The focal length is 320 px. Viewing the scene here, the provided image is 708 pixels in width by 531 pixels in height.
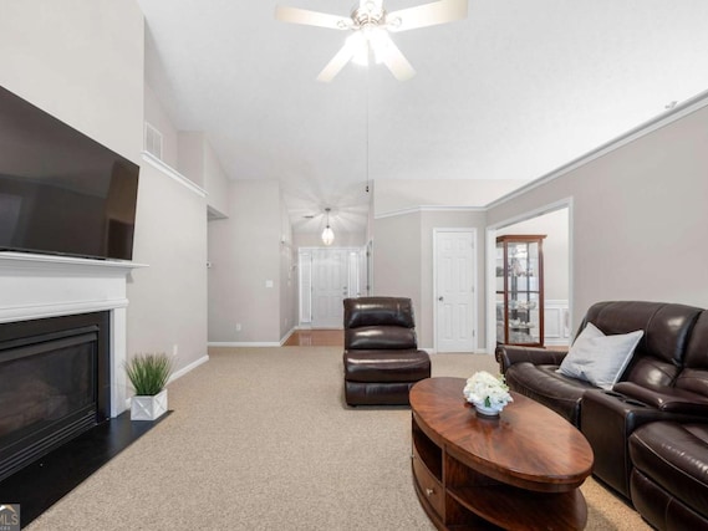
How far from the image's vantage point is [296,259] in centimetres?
825

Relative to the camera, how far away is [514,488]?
1506mm

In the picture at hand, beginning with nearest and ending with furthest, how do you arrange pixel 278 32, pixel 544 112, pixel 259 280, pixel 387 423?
pixel 387 423 < pixel 278 32 < pixel 544 112 < pixel 259 280

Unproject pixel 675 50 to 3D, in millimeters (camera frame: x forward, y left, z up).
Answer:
(3486, -3313, 2231)

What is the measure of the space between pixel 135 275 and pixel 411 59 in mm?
3775

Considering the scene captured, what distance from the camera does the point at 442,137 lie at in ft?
16.1

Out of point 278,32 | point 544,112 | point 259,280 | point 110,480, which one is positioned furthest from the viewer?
point 259,280

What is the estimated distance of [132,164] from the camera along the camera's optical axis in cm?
264

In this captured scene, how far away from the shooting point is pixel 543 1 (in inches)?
121

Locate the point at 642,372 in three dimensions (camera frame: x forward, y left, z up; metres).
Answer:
(2.24, -1.92, -0.72)

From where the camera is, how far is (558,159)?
5.50 meters

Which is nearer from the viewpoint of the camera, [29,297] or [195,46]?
[29,297]

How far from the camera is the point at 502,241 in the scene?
5.48 m

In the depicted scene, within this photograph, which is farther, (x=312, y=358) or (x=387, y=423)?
(x=312, y=358)

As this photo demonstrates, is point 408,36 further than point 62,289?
Yes

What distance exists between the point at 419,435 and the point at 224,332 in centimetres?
459

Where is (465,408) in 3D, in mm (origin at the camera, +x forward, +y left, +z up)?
(1779, -606, -783)

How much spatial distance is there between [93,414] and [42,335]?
2.80ft

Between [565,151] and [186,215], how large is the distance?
5.78m

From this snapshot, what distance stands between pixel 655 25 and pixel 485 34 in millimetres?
1554

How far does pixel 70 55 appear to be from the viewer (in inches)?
87.2

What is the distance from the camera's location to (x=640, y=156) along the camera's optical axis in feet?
8.96

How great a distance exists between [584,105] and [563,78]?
658 millimetres
